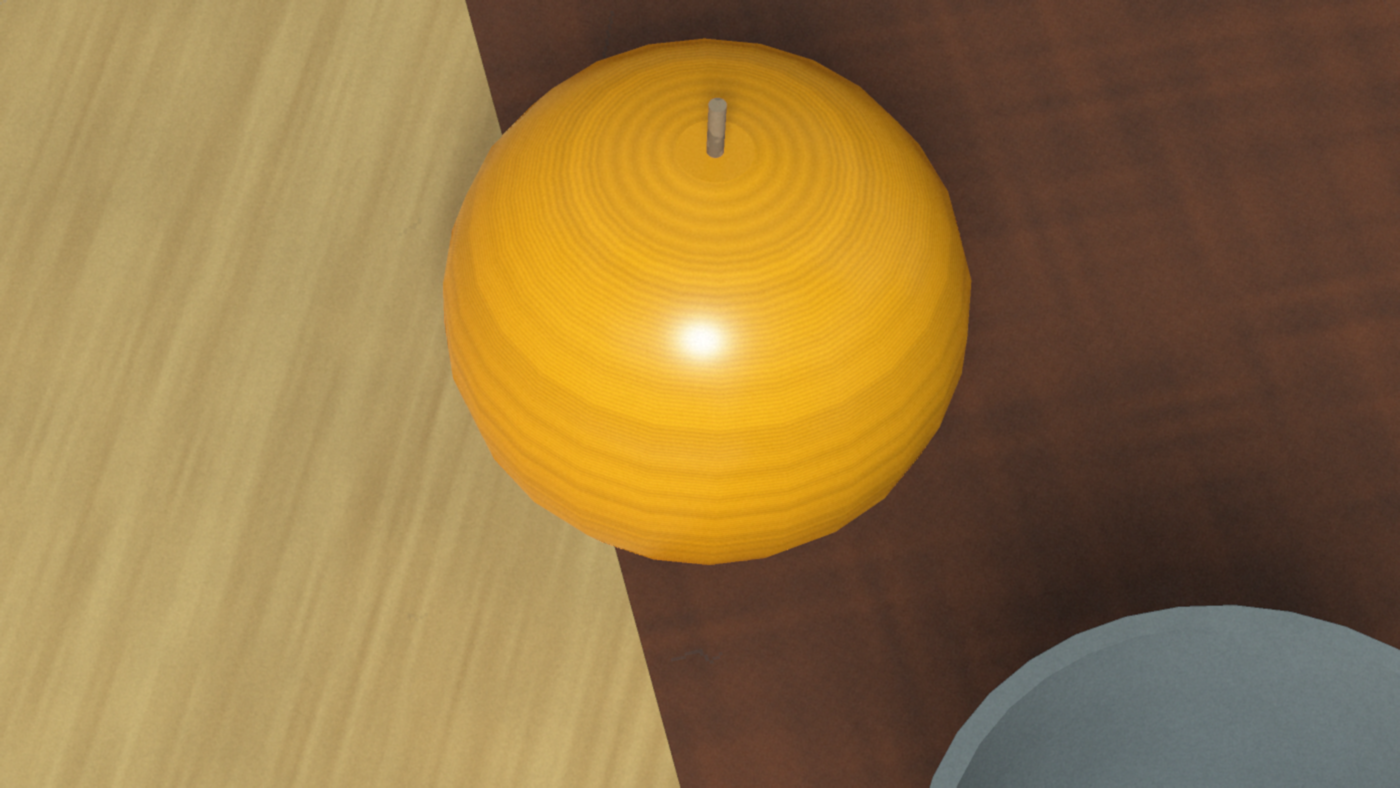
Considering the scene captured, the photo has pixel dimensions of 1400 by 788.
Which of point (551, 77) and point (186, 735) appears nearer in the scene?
point (186, 735)

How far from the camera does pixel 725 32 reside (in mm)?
660

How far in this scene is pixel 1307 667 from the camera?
0.484m

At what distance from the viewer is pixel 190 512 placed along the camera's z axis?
1.977ft

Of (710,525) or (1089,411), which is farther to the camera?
(1089,411)

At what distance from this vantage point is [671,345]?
546 mm

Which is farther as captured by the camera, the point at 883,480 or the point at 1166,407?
the point at 1166,407

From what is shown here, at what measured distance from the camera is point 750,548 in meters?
0.571

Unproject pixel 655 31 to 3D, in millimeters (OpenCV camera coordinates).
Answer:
(-7, -60, 659)

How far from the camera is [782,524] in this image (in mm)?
565

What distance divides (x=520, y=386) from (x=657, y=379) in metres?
0.022

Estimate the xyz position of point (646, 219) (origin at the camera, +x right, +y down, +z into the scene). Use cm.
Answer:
(-0.7, -2.4, 54.9)

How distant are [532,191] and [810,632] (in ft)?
0.274

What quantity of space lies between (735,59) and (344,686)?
109 mm

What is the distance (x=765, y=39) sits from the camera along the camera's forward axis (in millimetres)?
659

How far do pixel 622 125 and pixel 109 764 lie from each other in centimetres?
12.0

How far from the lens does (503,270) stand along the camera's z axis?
1.830 feet

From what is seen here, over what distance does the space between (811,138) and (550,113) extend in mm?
39

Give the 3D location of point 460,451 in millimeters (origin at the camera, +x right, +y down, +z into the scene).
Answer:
(-37, 9, 611)

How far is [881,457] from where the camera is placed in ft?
1.852

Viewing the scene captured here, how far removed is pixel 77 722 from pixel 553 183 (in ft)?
0.354
